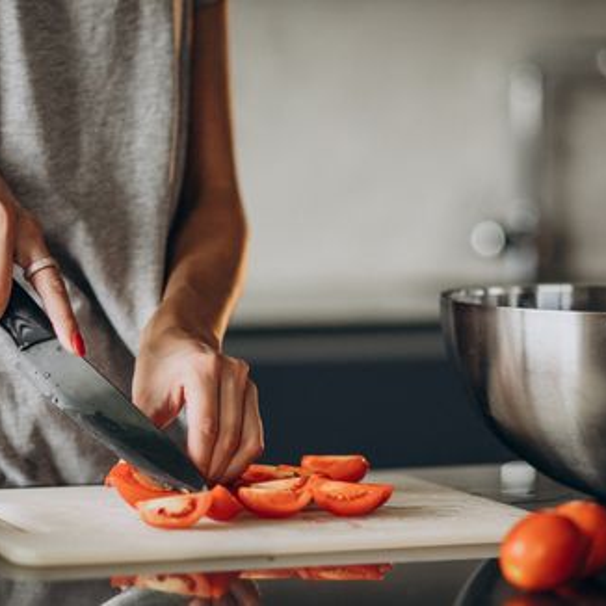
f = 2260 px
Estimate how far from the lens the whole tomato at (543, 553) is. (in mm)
The distance between the lens and the whole tomato at (543, 553) is 1281 millimeters.
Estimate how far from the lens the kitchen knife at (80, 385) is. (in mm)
The distance between the lens and the kitchen knife at (80, 385) is 1534 millimeters.
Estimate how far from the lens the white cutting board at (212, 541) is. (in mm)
The distance between the lens and the white cutting board at (212, 541) is 1411 millimeters.
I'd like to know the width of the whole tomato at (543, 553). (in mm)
The width across the whole tomato at (543, 553) works out to 50 millimeters.
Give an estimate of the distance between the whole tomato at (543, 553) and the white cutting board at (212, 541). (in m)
The vector from the whole tomato at (543, 553) to the white cutting board at (212, 541) has a length of 0.228 meters.
